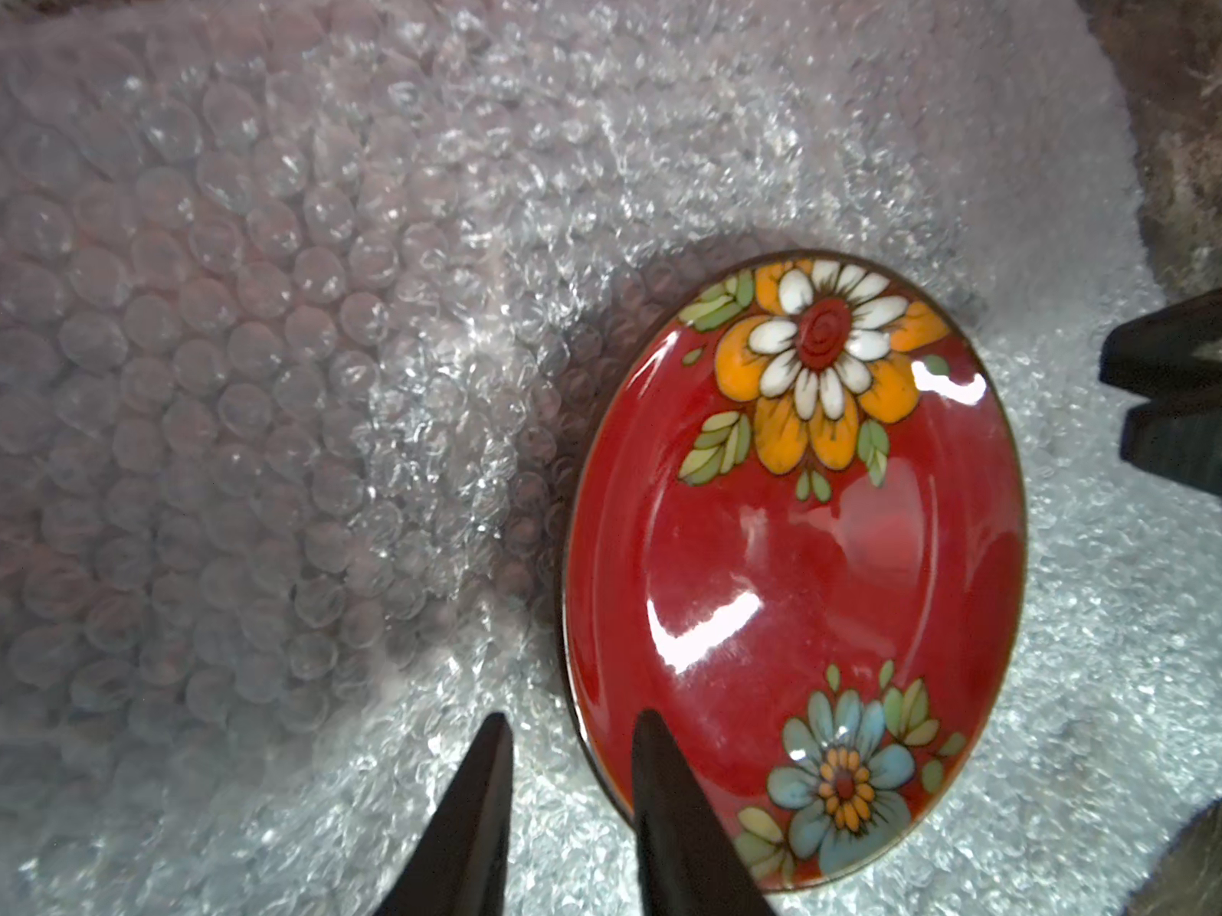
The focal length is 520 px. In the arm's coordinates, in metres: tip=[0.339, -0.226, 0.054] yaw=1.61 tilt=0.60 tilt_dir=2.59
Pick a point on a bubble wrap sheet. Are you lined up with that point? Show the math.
Bubble wrap sheet: at (325, 397)
Spot straight below the gripper: (516, 659)
Gap right in the picture: about -0.045 m
Gap up in the picture: about 0.061 m
Picture right, in the arm's axes = (cos(yaw), sin(yaw)) = (cos(1.61), sin(1.61)) = (-0.039, 0.999)
Picture up, in the arm's axes = (-sin(yaw), cos(yaw)) = (-0.999, -0.039)
Move = gap right * picture right + gap up * picture up = -0.045 * (-0.039, 0.999) + 0.061 * (-0.999, -0.039) = (-0.059, -0.047) m
Target = tip + move = (0.339, -0.226) + (-0.059, -0.047) = (0.280, -0.273) m
Length of the move = sqrt((-0.059)^2 + (-0.047)^2) = 0.075 m
Lined up (within 0.02 m)? 0.075 >= 0.02, so no
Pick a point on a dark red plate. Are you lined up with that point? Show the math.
Dark red plate: at (792, 574)
Spot straight below the gripper: (516, 659)
Gap right in the picture: about 0.080 m
Gap up in the picture: about 0.016 m
Picture right, in the arm's axes = (cos(yaw), sin(yaw)) = (cos(1.61), sin(1.61)) = (-0.039, 0.999)
Picture up, in the arm's axes = (-sin(yaw), cos(yaw)) = (-0.999, -0.039)
Move = gap right * picture right + gap up * picture up = 0.080 * (-0.039, 0.999) + 0.016 * (-0.999, -0.039) = (-0.019, 0.079) m
Target = tip + move = (0.339, -0.226) + (-0.019, 0.079) = (0.320, -0.147) m
Length of the move = sqrt((-0.019)^2 + 0.079^2) = 0.081 m
Lined up (within 0.02 m)? 0.081 >= 0.02, so no
